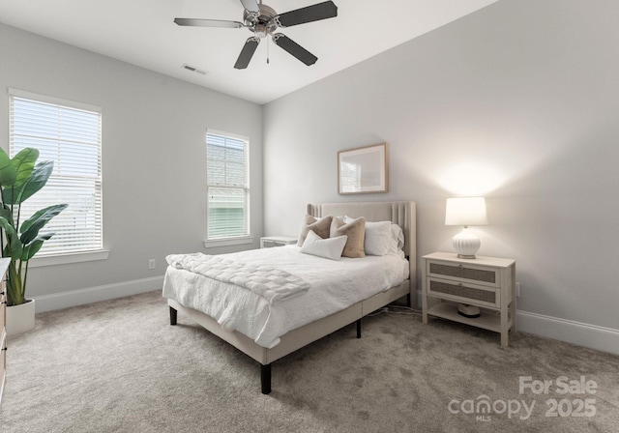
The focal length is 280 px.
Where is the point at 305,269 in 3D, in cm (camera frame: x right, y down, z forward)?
(-4, 47, 248)

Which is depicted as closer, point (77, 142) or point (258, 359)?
point (258, 359)

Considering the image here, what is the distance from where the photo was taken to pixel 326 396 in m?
1.69

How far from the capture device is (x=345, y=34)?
3.12 m

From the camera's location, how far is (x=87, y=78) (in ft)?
11.2

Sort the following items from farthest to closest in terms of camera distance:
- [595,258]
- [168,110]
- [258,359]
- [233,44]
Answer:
[168,110] > [233,44] > [595,258] > [258,359]

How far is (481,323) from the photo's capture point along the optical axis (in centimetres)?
245

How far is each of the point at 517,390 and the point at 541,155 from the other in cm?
196

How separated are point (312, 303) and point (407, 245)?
68.2 inches

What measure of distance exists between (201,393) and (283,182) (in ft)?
12.0

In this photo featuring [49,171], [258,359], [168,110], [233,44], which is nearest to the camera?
[258,359]

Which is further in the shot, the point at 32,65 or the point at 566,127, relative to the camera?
the point at 32,65

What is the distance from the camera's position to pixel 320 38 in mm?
3184

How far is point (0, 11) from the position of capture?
2.73m

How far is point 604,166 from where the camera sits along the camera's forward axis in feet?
7.27

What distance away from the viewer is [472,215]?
8.40 feet

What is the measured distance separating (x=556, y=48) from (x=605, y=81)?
47 centimetres

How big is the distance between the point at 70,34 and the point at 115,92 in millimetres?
682

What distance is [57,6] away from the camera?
2676 millimetres

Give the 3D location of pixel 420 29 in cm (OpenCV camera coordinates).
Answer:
(122, -206, 308)

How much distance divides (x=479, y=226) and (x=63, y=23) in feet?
15.8

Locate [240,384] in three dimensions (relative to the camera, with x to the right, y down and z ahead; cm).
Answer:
(-45, 110, 183)

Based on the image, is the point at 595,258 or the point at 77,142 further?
the point at 77,142
